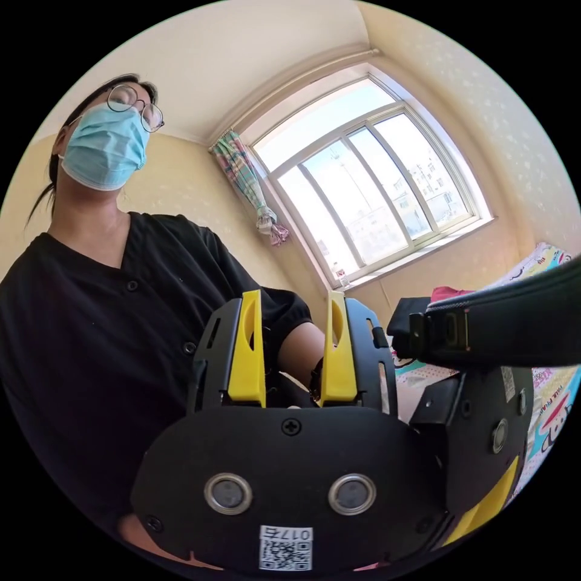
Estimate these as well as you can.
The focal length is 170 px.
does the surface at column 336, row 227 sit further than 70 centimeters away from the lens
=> yes
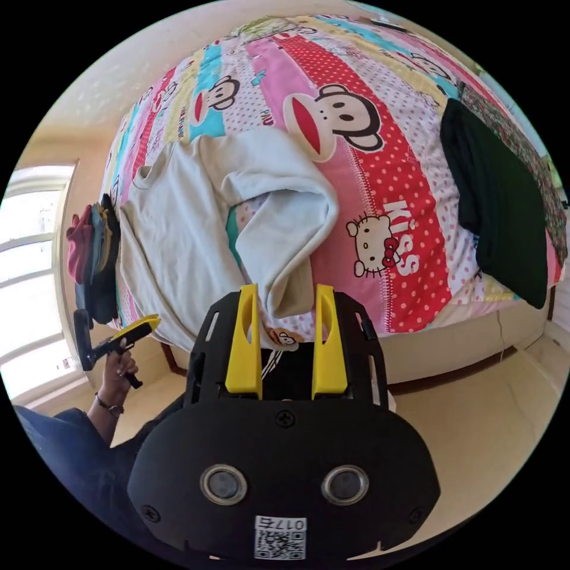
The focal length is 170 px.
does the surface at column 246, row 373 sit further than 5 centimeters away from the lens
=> yes
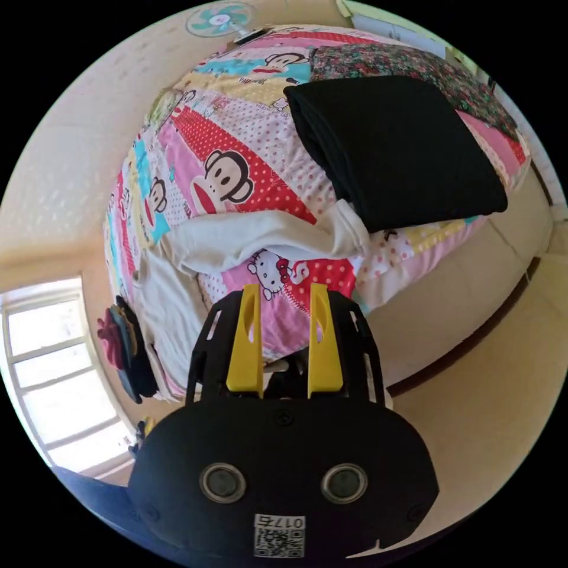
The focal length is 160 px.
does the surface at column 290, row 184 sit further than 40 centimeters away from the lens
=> no
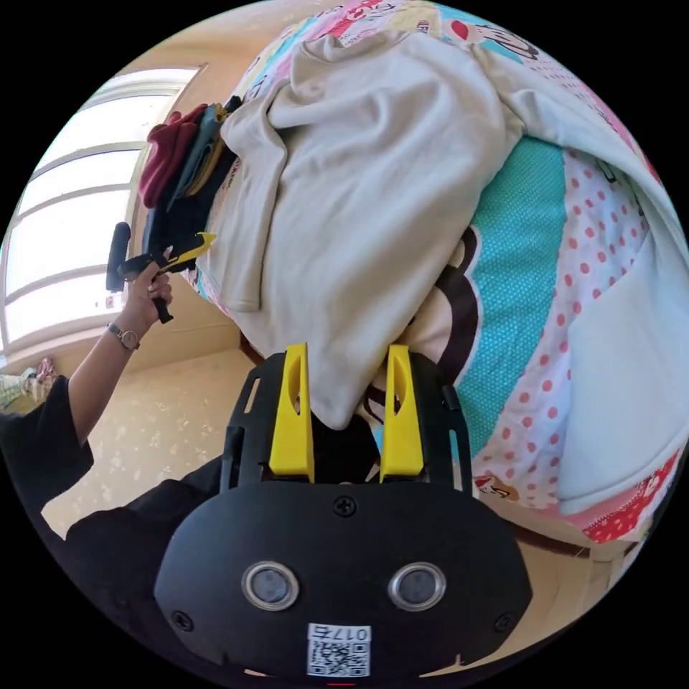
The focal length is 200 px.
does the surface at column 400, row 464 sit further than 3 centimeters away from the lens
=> yes
